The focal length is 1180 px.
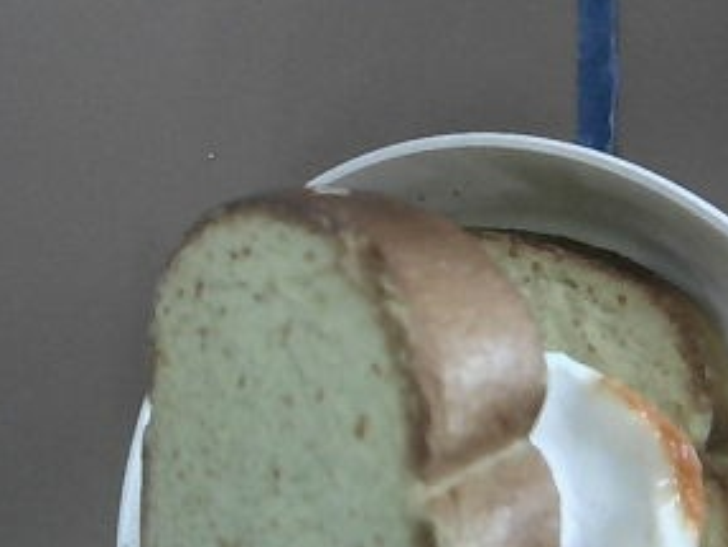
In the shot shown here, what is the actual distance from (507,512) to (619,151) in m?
0.13

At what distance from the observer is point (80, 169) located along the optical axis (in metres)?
0.37

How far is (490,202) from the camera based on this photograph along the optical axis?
25.1cm

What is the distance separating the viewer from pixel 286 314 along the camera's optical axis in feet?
0.52

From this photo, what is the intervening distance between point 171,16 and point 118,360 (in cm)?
10.5

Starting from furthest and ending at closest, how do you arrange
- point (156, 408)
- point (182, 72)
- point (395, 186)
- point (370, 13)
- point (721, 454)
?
1. point (182, 72)
2. point (370, 13)
3. point (395, 186)
4. point (721, 454)
5. point (156, 408)

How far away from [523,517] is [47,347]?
0.26m

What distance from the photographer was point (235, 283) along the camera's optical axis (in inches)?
6.45

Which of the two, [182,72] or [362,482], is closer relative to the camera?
[362,482]

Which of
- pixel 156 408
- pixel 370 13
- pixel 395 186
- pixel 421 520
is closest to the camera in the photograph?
pixel 421 520

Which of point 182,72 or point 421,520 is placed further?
point 182,72

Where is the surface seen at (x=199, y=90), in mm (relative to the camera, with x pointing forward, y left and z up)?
(342, 48, 54)

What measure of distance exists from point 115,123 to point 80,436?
3.81 inches

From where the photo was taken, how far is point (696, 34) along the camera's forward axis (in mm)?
252

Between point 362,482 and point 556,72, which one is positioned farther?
point 556,72

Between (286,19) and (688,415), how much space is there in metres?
0.16

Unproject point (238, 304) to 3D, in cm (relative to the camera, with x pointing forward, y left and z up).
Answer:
(16.4, 1.7, -0.4)

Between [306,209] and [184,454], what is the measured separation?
4.2 centimetres

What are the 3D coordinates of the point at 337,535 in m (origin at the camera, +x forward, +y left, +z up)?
(0.155, 0.003, -0.033)

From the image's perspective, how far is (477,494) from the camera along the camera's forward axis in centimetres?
15.0

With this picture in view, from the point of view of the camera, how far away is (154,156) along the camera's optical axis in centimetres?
35.2

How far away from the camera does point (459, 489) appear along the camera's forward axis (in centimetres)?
14.9

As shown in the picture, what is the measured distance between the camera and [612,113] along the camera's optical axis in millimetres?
264
